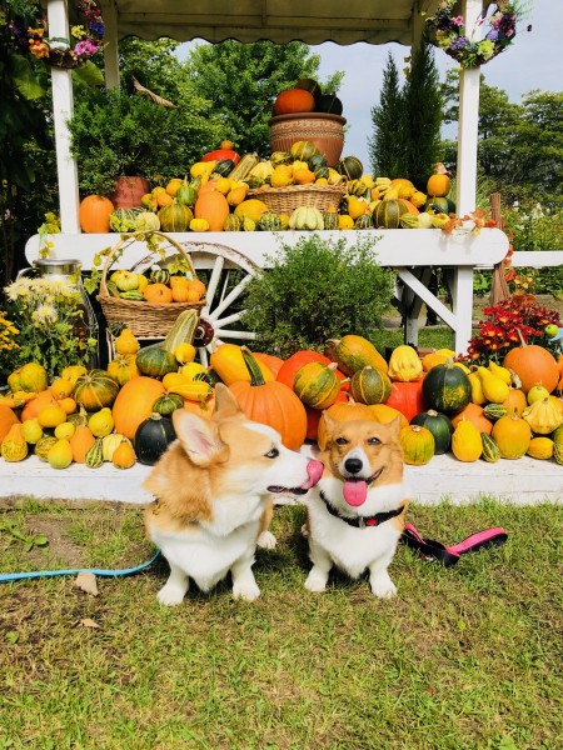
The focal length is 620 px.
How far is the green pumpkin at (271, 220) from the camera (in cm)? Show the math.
Endpoints: (257, 222), (281, 222)
True span ≈ 18.6 cm
Span in pixels = 281 − 257 = 24 px
Distance = focal length × true span / span in pixels = 620 × 18.6 / 24 = 480.5 cm
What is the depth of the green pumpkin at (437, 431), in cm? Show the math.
Endpoints: (420, 412), (450, 450)
True span ≈ 26.6 cm
Span in pixels = √((450 − 420)² + (450 − 412)²) = 48 px
Distance = focal length × true span / span in pixels = 620 × 26.6 / 48 = 343.6 cm
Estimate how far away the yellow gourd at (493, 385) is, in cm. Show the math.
Endpoints: (488, 370), (488, 402)
True span ≈ 18.6 cm
Span in pixels = 402 − 370 = 32 px
Distance = focal length × true span / span in pixels = 620 × 18.6 / 32 = 360.4 cm
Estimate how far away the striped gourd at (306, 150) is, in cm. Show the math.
Endpoints: (289, 153), (320, 153)
True span ≈ 27.0 cm
Span in pixels = 320 − 289 = 31 px
Distance = focal length × true span / span in pixels = 620 × 27.0 / 31 = 540.0 cm
